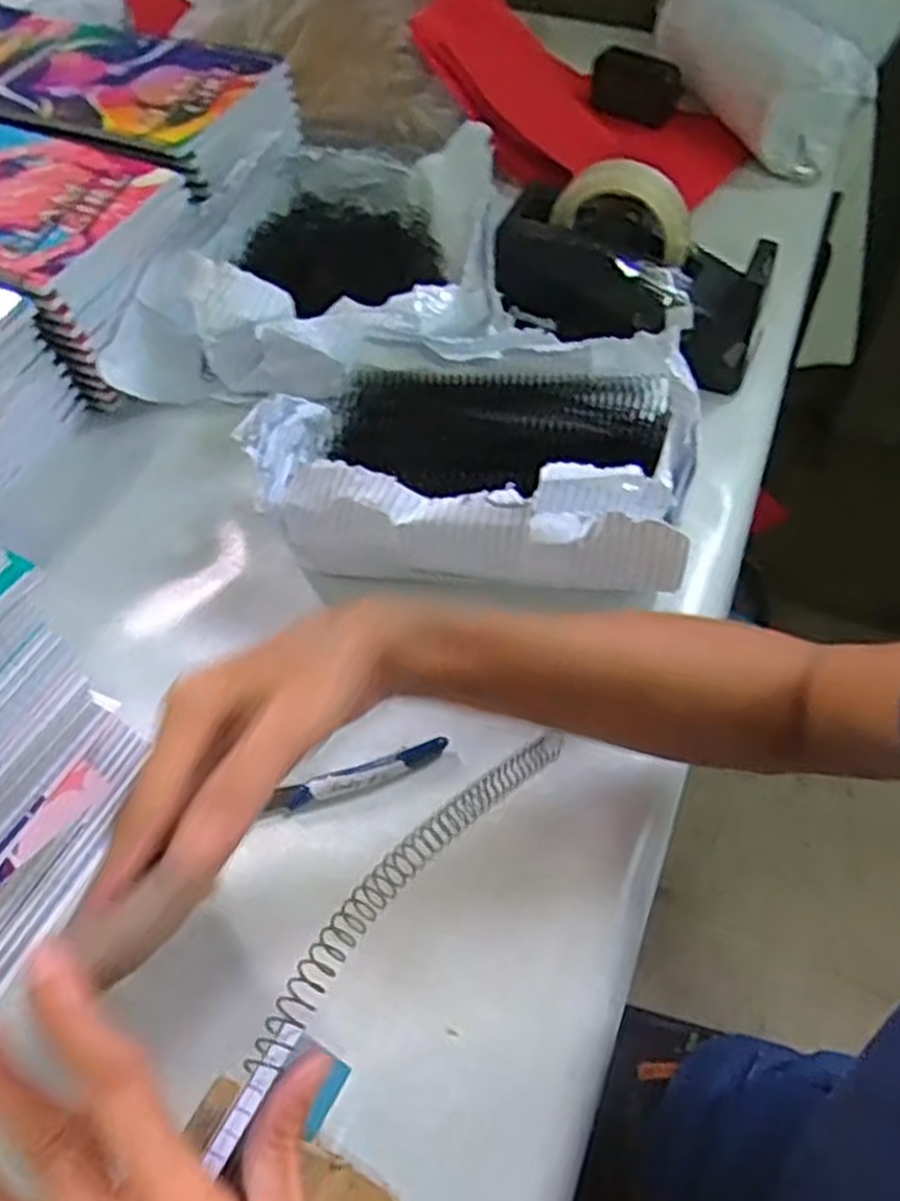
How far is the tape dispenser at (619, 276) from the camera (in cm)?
61.0
